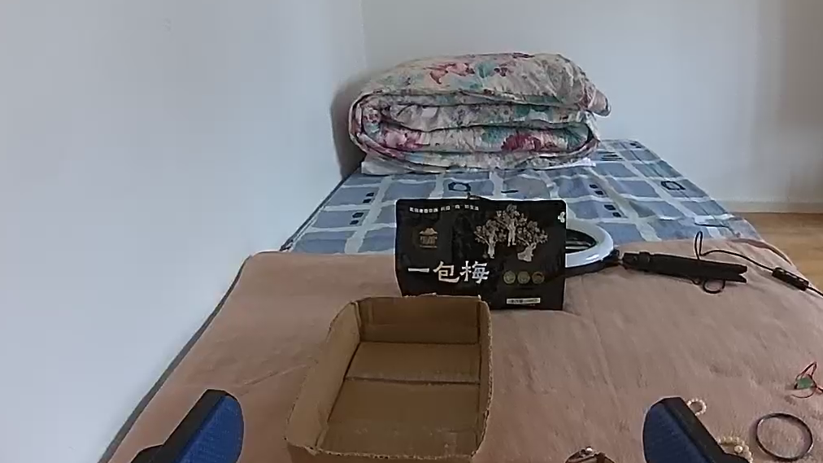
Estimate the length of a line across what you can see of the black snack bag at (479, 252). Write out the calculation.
True span ~ 23.4 cm
Edge pixels: (395, 251), (564, 254)
Span in the image = sqrt((564 - 395)**2 + (254 - 251)**2) = 169 px
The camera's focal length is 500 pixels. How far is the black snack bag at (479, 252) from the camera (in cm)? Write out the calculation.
Distance from the camera = focal length * true span / span in the image = 500 * 23.4 / 169 = 69.2 cm
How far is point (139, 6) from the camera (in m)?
0.50
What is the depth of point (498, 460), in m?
0.44
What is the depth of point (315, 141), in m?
1.24
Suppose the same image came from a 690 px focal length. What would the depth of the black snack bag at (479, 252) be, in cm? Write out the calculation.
Distance from the camera = focal length * true span / span in the image = 690 * 23.4 / 169 = 95.5 cm
